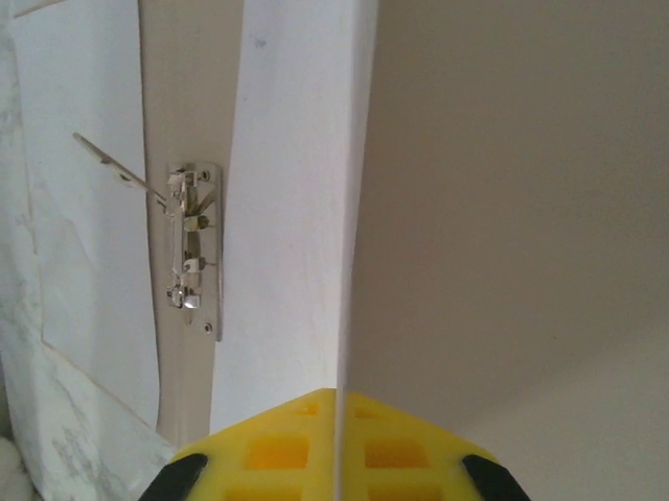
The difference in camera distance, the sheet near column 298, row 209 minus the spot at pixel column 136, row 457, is -15 centimetres.
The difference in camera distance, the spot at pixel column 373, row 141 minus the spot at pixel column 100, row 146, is -13 centimetres.
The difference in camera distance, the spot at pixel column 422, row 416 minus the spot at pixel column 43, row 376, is -29 centimetres.
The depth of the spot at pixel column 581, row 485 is 14 centimetres.
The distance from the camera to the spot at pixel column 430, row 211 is 15 centimetres.
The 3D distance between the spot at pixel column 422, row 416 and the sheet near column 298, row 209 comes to 10 centimetres.
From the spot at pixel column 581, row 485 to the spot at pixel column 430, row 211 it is 11 centimetres.
